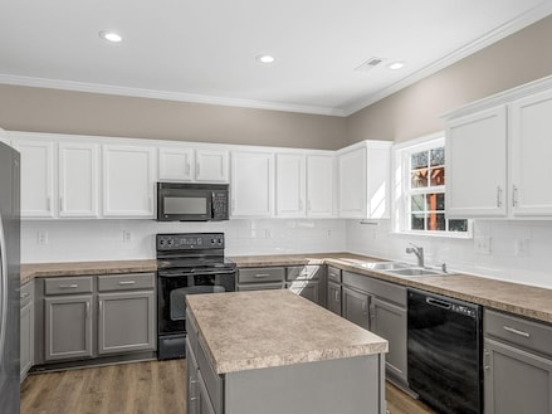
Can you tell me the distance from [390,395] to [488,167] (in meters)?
1.85

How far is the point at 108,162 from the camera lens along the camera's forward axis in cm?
385

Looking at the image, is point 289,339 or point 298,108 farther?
point 298,108

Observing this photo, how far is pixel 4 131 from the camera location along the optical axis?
3.49 m

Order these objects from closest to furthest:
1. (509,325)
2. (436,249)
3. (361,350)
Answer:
(361,350) → (509,325) → (436,249)

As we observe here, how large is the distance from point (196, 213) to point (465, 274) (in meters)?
2.59

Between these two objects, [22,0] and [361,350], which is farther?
[22,0]

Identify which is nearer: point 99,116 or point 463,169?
point 463,169

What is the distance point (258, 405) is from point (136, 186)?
3.07m

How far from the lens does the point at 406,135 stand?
159 inches

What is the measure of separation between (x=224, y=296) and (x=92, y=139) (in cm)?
243

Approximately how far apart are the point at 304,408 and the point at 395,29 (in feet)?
8.83

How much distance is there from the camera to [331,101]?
483cm

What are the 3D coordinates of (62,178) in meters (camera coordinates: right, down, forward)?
(-2.08, -0.28, 3.71)

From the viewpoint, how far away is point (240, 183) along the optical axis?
4374mm

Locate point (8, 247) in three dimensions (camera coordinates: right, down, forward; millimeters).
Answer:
(-1366, 205, 1930)

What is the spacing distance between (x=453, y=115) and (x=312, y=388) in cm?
239

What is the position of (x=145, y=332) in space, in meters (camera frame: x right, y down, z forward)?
(-1.25, 1.20, 3.66)

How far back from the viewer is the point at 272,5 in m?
2.61

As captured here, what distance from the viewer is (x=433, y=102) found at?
3.69 meters

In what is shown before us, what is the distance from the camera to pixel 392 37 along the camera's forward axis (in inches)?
122

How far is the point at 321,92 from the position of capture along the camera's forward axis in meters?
4.48

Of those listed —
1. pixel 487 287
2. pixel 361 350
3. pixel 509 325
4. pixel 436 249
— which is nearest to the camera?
pixel 361 350
